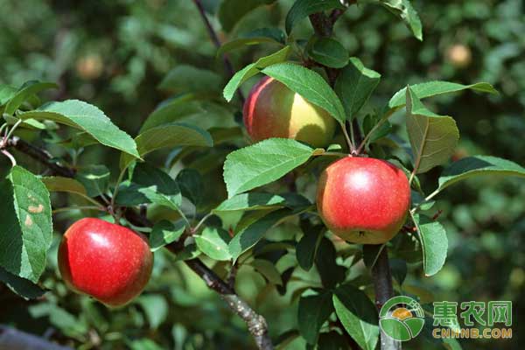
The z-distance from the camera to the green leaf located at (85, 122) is 81.6 centimeters.
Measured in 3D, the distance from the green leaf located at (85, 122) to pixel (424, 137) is 25.7 centimeters.
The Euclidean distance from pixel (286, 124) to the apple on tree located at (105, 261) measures 17.9 centimeters.
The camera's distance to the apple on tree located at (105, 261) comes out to 86.3 centimeters.
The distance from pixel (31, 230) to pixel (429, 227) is 30.0 centimeters.
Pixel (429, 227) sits 83.3 centimeters from the camera.
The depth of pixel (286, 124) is 85.0 centimeters.
